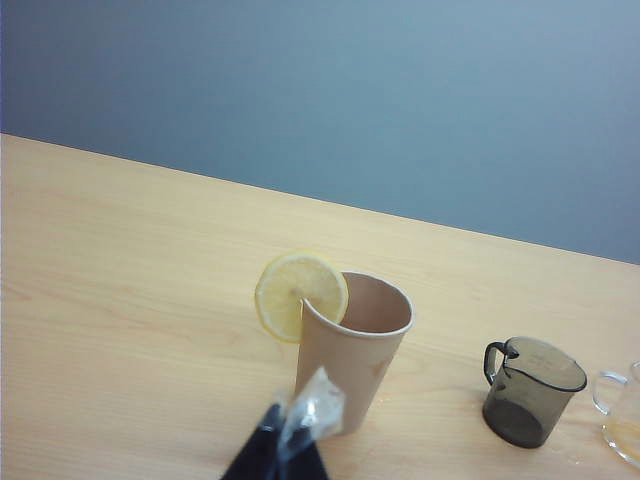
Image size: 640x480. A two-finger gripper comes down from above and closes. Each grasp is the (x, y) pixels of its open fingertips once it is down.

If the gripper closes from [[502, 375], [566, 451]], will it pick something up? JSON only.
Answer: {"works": false, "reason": "finger_hits_object"}

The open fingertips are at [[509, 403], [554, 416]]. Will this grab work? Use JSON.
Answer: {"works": false, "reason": "too_narrow"}

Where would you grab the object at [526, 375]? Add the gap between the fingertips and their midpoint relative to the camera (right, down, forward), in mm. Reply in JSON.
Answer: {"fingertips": [[477, 360], [584, 420]], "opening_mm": 82, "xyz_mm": [152, 113, 348]}

